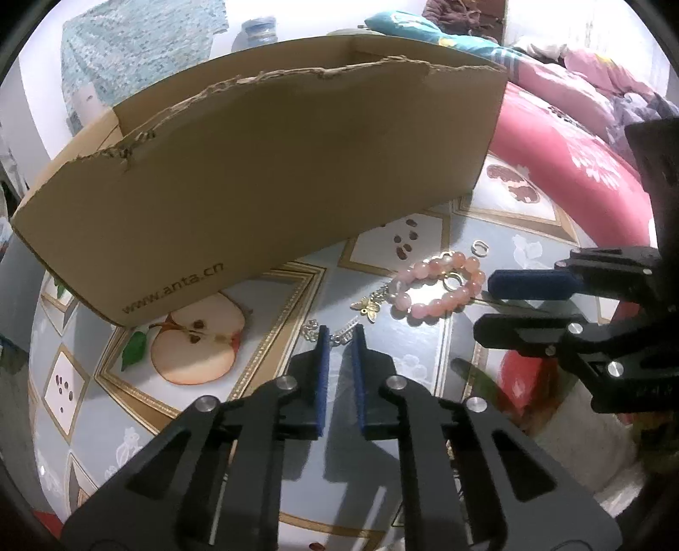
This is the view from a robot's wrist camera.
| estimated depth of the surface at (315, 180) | 12.4cm |
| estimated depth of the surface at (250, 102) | 7.8cm |
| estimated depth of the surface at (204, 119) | 7.4cm |
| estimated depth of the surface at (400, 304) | 14.1cm |
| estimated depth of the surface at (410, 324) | 13.8cm |
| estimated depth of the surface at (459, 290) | 14.2cm |
